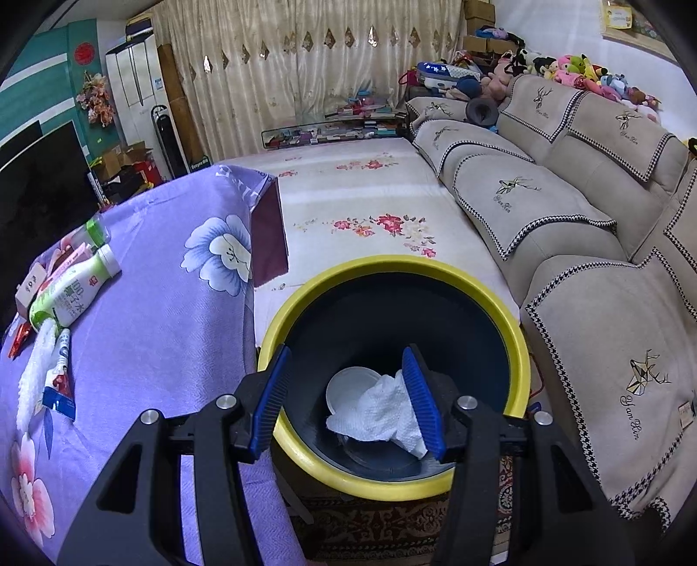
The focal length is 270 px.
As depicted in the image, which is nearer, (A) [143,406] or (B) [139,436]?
(B) [139,436]

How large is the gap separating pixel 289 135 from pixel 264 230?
213.7 cm

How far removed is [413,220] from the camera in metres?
1.15

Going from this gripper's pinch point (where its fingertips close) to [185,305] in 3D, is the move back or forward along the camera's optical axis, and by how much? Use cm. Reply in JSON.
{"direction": "forward", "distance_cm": 7.5}

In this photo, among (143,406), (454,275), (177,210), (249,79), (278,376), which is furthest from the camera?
(249,79)

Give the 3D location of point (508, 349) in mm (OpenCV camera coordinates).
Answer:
(147, 58, 206)

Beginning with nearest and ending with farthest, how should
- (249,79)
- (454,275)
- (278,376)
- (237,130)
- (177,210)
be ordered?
(278,376) → (454,275) → (177,210) → (249,79) → (237,130)

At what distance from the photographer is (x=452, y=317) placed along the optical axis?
0.921ft

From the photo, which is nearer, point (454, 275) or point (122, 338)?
point (122, 338)

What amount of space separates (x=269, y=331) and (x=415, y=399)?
0.548ft

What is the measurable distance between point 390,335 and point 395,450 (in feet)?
0.57

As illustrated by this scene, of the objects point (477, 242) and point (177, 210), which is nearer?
point (177, 210)

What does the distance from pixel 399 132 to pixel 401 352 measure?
7.321 feet

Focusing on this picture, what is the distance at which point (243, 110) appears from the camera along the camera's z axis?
2110mm

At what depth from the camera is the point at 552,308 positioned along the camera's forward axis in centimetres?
53.0

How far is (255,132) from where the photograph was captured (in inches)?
90.40

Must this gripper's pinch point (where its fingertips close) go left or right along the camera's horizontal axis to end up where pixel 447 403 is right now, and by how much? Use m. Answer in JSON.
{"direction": "right", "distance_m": 0.031}

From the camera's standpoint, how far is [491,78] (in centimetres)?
139.4

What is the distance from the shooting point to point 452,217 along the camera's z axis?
1151 mm

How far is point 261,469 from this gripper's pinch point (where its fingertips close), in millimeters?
102

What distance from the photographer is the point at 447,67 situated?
1415mm

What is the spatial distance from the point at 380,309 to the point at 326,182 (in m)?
1.36

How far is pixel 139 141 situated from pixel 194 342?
264.4 centimetres

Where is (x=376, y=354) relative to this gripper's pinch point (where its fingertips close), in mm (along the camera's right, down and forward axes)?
(40, 57, 226)

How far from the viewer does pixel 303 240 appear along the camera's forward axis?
3.660 ft

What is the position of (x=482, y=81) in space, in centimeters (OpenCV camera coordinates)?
(104.8, -157.4, 141.7)

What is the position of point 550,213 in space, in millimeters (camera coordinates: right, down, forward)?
(651, -227, 647)
